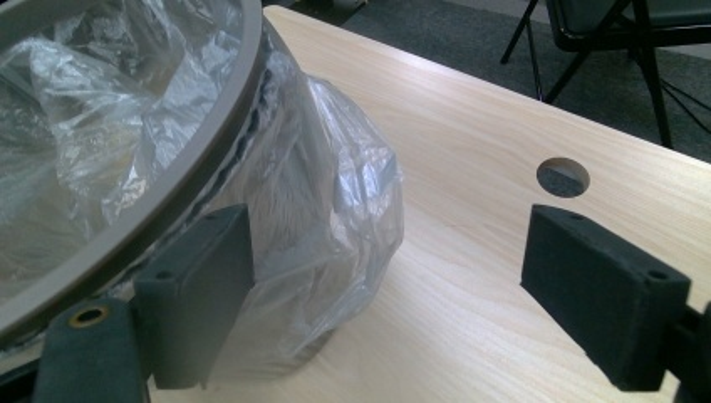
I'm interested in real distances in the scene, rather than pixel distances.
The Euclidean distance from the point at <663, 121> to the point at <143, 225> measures 1.238 metres.
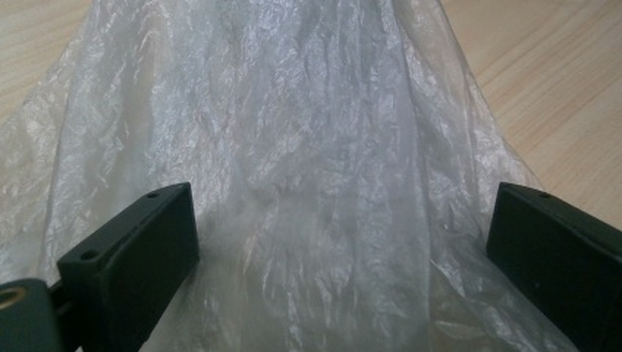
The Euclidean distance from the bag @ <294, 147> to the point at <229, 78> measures 0.044 metres.
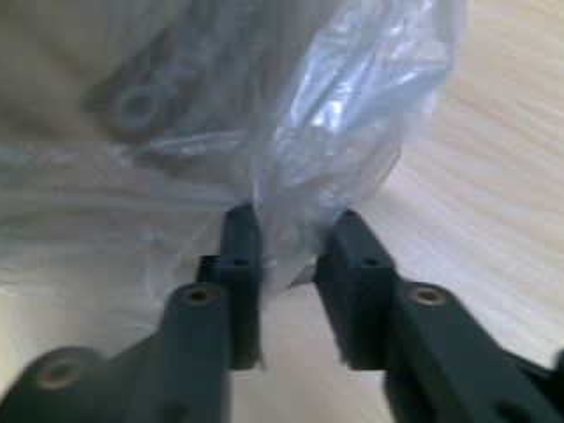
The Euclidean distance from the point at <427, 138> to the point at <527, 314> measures 0.124 metres.
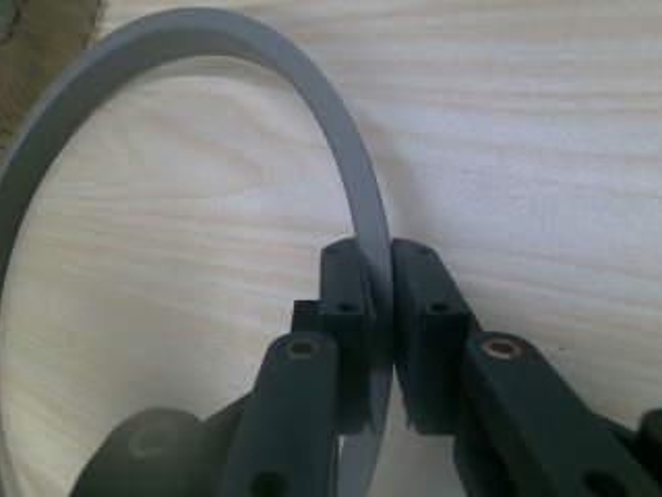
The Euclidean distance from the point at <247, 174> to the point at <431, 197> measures 0.065 metres.
